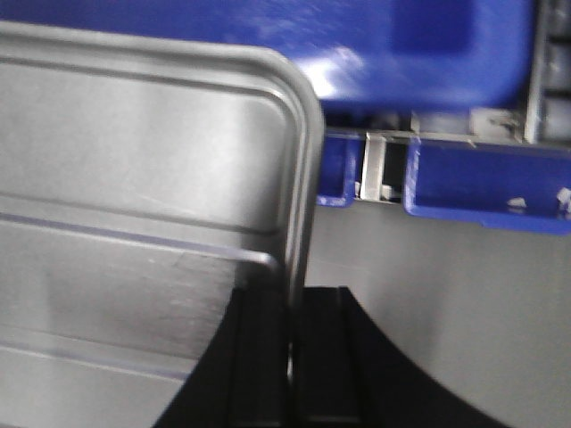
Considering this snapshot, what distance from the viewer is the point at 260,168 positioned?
121mm

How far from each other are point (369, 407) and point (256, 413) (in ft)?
0.059

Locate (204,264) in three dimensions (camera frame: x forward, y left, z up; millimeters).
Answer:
(125, 23, -18)

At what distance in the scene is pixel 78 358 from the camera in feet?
0.465

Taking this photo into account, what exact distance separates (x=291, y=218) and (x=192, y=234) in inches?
1.14

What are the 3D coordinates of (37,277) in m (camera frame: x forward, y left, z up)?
(0.135, 0.075, -0.024)

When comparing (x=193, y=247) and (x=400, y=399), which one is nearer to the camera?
(x=400, y=399)

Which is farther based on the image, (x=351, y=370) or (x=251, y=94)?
(x=251, y=94)

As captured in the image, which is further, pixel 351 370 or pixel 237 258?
pixel 237 258

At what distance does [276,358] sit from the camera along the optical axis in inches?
3.32

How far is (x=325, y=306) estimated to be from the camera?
0.103 meters

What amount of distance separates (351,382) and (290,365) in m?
0.021

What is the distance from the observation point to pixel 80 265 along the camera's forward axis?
0.130 m

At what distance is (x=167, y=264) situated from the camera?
0.127 meters

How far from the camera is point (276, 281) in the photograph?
0.120 meters

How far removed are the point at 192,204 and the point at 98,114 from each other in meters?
0.036

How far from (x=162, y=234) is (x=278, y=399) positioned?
67 millimetres

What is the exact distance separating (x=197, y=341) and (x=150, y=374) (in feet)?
0.068

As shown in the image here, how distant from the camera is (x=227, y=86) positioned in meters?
0.118

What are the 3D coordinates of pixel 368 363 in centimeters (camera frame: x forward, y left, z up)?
(7.9, -1.5, -2.9)

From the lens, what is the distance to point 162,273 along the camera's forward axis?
12.7 cm
